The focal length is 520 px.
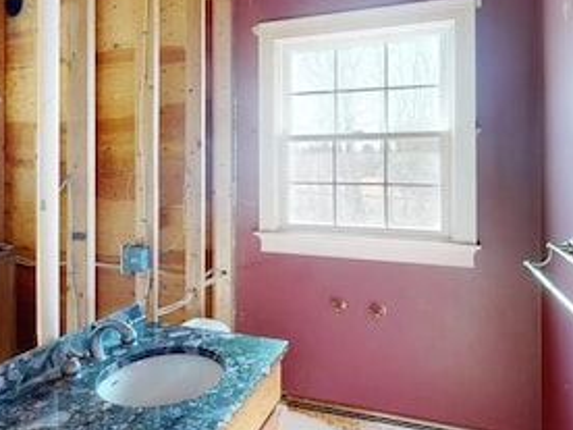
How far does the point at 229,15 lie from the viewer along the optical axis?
9.24 ft

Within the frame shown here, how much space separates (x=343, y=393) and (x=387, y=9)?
1.91m

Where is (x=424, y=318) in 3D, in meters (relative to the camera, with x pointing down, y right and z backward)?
(0.51, 0.65, -2.57)

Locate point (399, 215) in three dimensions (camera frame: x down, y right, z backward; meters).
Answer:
(0.01, 0.54, -2.65)

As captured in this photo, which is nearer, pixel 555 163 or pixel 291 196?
pixel 555 163

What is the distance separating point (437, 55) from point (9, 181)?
278cm

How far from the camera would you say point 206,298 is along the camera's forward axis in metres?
2.87

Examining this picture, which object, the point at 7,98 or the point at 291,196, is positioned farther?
the point at 7,98

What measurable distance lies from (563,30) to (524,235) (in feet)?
2.84

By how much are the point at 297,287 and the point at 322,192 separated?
0.52m

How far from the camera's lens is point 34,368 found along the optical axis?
136 cm

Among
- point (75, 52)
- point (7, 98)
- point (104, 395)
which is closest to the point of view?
point (104, 395)

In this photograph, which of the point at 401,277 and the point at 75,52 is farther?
the point at 401,277

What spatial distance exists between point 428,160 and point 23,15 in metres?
2.77

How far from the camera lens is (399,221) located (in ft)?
8.69

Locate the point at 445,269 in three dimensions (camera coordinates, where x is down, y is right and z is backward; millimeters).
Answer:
(263, 733, -2544)

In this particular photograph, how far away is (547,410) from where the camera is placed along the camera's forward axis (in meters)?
2.34

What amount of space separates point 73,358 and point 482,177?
1.92m

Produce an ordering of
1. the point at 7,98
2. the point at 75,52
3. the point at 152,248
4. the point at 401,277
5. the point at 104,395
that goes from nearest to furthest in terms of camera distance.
the point at 104,395 < the point at 75,52 < the point at 152,248 < the point at 401,277 < the point at 7,98

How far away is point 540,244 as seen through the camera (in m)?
2.42

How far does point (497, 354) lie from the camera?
248cm

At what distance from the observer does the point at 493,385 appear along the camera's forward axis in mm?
2471

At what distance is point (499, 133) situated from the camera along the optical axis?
2468 millimetres
